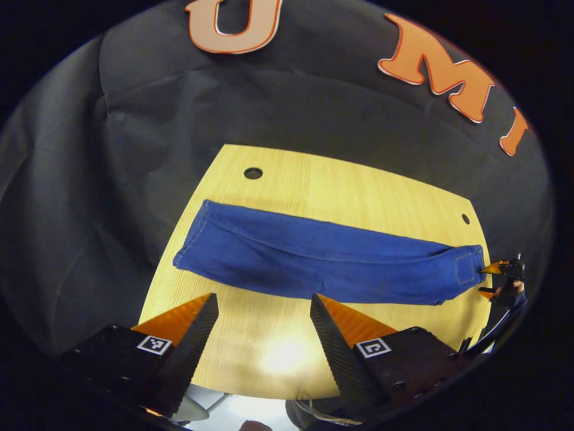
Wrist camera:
1. what depth is the spot at x=121, y=189 at
48.6 centimeters
2. How far from the camera would you say the spot at x=293, y=193 is?
52.0 centimeters
3. What's the range from the camera to the jeans at x=314, y=257?
39.6 centimeters
4. Which has the lower depth value, the spot at x=364, y=91 or the spot at x=162, y=116?
the spot at x=364, y=91
5. i need the depth for the spot at x=216, y=219
42.2 centimeters
6. the depth at the spot at x=369, y=296?
35.0 centimeters
7. What is the distance between the spot at x=216, y=219 and the jeans at x=314, y=257, measured point to point?
24.3 centimeters
8. Distance of the spot at x=336, y=260 from camera < 30 centimeters? Answer yes or no.
no
